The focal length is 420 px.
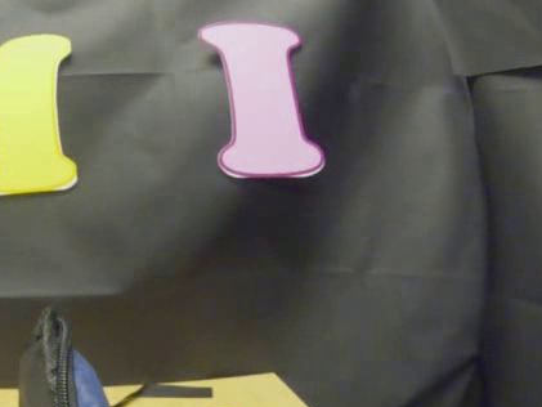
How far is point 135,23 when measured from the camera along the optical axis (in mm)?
628

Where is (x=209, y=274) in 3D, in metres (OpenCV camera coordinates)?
(-0.093, 0.121, 0.629)

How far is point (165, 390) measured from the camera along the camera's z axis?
0.609 meters

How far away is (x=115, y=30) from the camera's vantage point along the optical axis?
24.33 inches

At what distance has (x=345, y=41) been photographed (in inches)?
27.57

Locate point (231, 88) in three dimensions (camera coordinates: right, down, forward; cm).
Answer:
(-4.5, -19.9, 62.7)

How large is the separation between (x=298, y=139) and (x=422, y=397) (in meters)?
0.581

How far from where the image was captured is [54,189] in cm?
56.9

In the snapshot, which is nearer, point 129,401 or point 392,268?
point 129,401

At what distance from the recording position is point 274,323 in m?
0.669

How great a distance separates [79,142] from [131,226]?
16.5 cm

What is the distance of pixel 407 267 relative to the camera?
71.7cm

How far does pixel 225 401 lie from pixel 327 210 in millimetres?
374

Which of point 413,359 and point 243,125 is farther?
point 413,359

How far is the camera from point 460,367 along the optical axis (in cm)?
75.2

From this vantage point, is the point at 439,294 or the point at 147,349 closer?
the point at 147,349

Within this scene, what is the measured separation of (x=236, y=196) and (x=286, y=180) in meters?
0.084

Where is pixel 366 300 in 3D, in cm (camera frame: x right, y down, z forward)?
(16.9, 17.1, 70.2)

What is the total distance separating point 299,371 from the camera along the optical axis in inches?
26.78

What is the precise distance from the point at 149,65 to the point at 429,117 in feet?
1.584

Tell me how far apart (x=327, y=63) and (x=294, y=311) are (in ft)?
1.525
